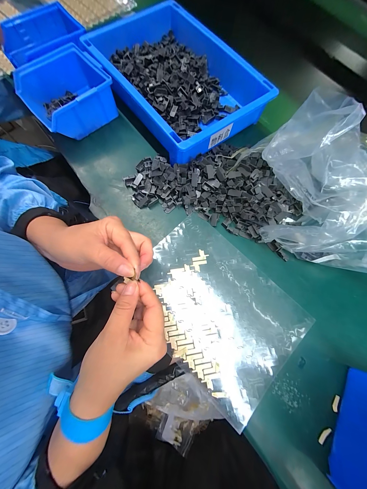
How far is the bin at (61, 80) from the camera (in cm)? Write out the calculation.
Edge pixels: (45, 55), (92, 133)
Real size ≈ 16.2 cm
Size in the image = sqrt((92 - 45)^2 + (133 - 55)^2) = 91 px
Focal length ≈ 180 px
Depth = focal length * real size / size in the image = 180 * 16.2 / 91 = 32.0 cm
